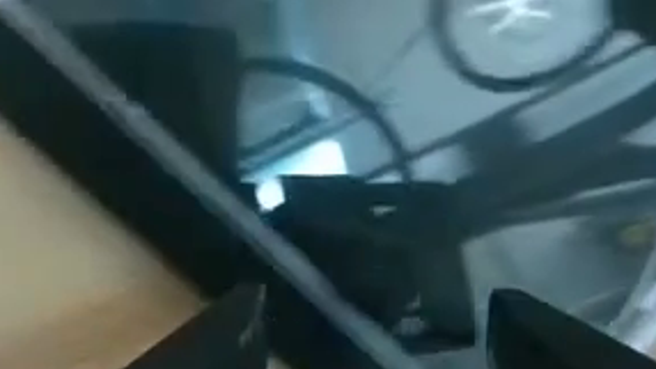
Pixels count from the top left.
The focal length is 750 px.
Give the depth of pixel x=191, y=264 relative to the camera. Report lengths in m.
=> ~0.144 metres
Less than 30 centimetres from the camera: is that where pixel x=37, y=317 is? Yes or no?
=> yes
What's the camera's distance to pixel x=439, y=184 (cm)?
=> ~14.8 centimetres
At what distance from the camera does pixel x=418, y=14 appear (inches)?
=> ~5.7 inches
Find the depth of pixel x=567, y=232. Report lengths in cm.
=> ~15.8 centimetres
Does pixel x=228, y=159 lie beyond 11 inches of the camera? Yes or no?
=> no
